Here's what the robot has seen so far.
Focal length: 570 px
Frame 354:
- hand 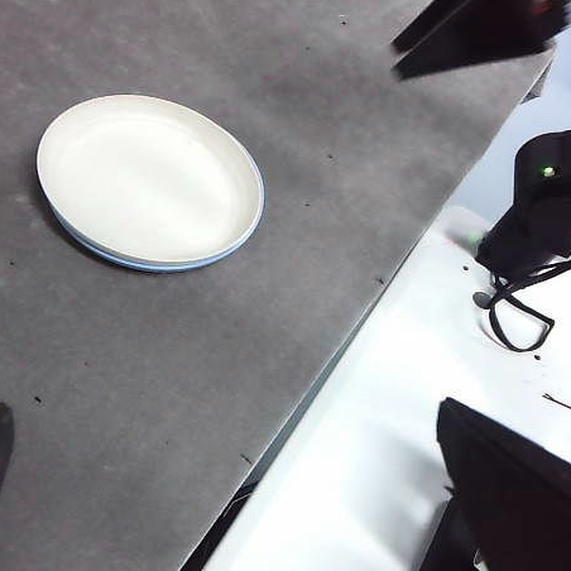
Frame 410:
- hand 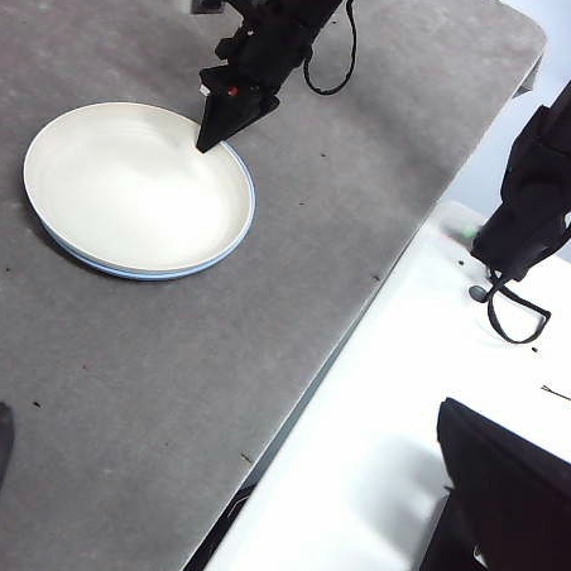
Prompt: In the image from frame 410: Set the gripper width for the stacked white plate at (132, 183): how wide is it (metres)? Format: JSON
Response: {"result_m": 0.205}

